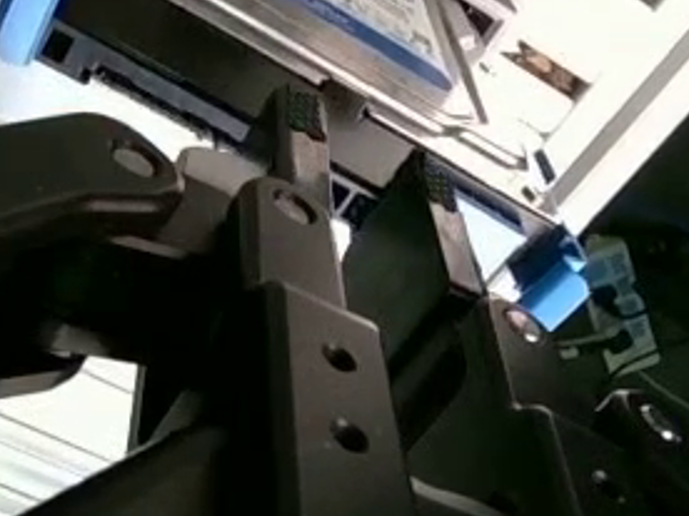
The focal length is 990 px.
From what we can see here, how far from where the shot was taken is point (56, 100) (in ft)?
1.10

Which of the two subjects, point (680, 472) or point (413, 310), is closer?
point (680, 472)

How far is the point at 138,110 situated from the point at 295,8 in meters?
0.16

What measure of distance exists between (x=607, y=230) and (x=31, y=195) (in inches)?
50.49

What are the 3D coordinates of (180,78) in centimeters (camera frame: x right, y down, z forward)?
(-2.8, -3.1, 17.0)

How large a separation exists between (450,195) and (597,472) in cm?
6.4

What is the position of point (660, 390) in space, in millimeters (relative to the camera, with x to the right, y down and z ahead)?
(464, 195, 1484)

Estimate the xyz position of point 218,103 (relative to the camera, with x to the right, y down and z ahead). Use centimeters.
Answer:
(-2.2, -2.7, 17.4)

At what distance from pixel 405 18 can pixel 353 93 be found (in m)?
0.06

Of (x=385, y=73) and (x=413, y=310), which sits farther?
(x=385, y=73)

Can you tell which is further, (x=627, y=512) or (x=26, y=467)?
(x=26, y=467)

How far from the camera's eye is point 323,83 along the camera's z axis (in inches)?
6.83

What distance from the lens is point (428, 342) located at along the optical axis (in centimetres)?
13.3

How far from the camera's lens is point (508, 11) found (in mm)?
282

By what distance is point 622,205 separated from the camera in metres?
1.30

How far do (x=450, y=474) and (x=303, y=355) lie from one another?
0.103ft

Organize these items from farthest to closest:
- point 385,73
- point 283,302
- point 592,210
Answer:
1. point 592,210
2. point 385,73
3. point 283,302

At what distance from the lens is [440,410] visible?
0.12m

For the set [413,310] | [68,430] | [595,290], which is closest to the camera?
[413,310]

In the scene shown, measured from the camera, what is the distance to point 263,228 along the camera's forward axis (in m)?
0.11

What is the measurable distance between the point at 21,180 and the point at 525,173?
12.3 cm

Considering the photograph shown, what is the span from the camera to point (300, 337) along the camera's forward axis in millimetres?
91

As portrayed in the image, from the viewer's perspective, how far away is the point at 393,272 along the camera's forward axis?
146 mm
